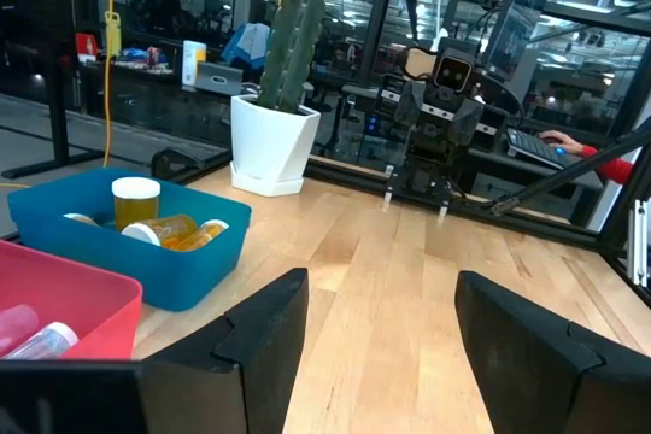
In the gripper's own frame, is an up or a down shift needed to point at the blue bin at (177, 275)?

down

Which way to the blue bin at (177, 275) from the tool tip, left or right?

left

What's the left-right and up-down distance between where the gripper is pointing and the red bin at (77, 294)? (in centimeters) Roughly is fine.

left 21 and down 9

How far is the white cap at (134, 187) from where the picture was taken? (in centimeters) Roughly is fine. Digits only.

41

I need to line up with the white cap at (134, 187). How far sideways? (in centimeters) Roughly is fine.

left 24

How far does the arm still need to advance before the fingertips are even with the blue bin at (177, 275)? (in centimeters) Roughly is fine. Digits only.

20

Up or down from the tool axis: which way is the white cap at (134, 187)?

down

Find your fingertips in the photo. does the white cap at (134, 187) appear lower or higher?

higher

